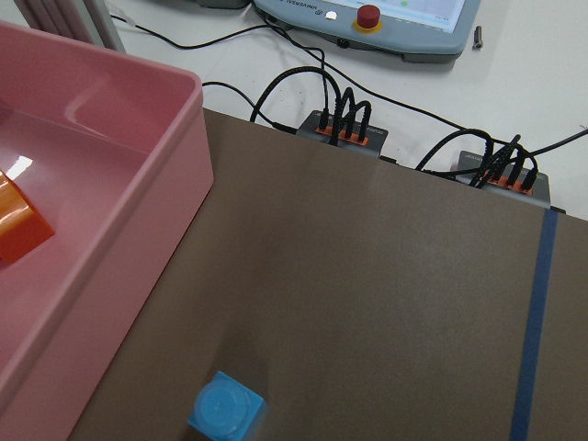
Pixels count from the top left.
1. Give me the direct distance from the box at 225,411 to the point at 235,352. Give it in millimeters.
68 millimeters
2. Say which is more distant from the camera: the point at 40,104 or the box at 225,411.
the point at 40,104
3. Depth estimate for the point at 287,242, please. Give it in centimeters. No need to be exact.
32 centimeters
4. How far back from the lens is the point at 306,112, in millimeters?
526 millimeters
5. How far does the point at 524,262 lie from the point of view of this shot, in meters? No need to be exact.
0.31 meters
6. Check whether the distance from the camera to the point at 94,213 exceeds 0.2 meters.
yep
